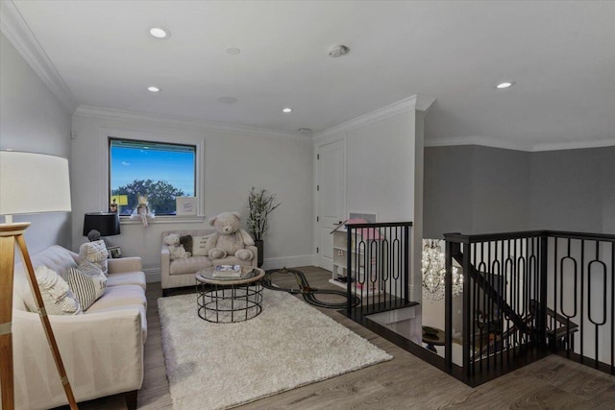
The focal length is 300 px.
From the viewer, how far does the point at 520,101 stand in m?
3.90

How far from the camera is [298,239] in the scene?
19.0 feet

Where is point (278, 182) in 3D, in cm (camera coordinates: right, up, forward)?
(-55, 42, 559)

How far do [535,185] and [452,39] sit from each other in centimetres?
581

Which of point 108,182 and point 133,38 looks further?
point 108,182

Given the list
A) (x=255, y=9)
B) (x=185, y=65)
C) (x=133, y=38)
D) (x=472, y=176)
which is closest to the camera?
(x=255, y=9)

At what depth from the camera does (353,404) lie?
1.87 metres

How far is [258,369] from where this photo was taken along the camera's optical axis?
222 cm

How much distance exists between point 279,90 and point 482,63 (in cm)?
214

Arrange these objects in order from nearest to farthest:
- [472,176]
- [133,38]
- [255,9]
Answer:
[255,9]
[133,38]
[472,176]

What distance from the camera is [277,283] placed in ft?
14.9

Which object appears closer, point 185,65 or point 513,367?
point 513,367

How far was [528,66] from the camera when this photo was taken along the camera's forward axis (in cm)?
289

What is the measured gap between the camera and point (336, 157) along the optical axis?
209 inches

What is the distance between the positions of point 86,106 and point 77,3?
258 cm

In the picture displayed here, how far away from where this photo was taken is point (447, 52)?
2635mm

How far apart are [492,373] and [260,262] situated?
362cm

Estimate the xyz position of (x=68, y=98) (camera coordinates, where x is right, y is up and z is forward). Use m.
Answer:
(-2.95, 1.32, 3.66)

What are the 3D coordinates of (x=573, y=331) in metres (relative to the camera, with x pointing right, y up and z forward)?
(3.10, -1.48, 3.45)

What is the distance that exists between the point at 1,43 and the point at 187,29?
1312 mm

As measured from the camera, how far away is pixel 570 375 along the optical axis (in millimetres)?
2186

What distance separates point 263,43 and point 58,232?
10.4 ft

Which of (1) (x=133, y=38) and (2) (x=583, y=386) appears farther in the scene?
(1) (x=133, y=38)
